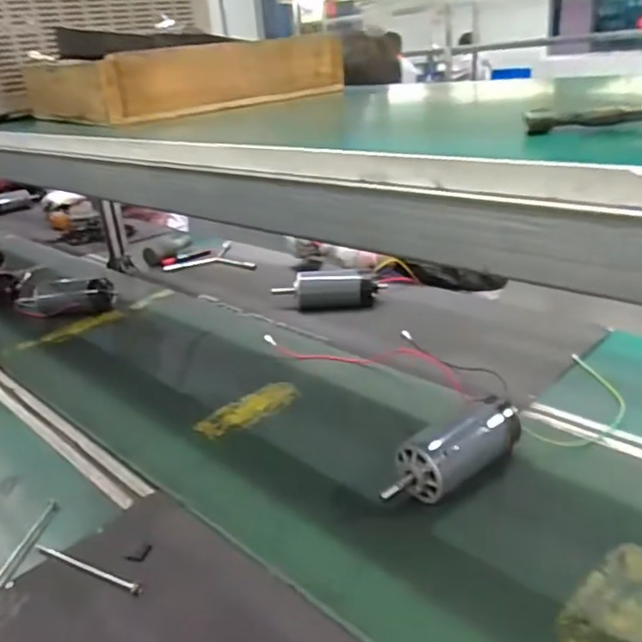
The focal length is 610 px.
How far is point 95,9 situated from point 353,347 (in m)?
0.621

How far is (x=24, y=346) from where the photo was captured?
113.8cm

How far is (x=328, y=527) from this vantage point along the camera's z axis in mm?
641

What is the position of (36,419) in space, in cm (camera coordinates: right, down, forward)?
(-41.2, 14.3, 88.6)

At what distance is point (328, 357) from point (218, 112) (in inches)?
17.54

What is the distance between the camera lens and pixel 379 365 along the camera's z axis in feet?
3.094

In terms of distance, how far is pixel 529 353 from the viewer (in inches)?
38.42

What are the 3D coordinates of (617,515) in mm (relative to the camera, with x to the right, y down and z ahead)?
(306, 200, 631)

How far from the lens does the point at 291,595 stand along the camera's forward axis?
565 mm

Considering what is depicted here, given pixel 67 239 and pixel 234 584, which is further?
pixel 67 239

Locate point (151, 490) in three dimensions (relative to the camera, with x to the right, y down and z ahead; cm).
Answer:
(-19.9, 20.0, 71.9)

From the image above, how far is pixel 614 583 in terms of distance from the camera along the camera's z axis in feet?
1.840

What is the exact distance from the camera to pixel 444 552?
0.589 metres

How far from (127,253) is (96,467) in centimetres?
82.5

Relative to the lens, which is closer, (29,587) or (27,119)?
(29,587)

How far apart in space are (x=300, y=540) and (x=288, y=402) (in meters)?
0.292

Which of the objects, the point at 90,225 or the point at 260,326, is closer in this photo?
the point at 260,326

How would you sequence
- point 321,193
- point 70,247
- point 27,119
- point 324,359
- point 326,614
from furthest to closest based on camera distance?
point 70,247 > point 324,359 > point 27,119 > point 326,614 > point 321,193

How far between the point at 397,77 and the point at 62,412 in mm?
935

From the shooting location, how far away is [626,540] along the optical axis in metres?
0.602

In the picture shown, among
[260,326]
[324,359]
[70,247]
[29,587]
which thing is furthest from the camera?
[70,247]

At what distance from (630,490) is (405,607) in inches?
11.57

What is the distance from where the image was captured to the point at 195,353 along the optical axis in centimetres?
104.4
